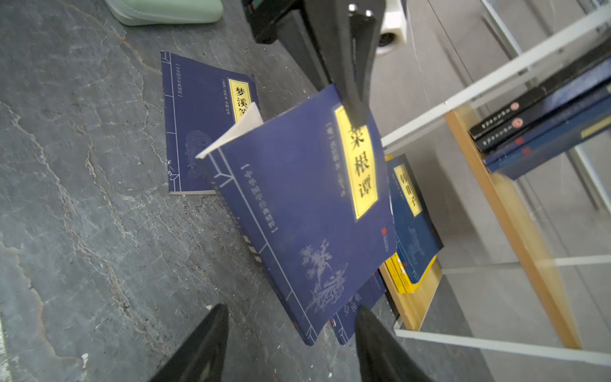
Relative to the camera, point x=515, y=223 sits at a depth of 247 mm.
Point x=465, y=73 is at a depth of 494 mm.
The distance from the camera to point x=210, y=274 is 228 mm.
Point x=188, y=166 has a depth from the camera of 246 mm.
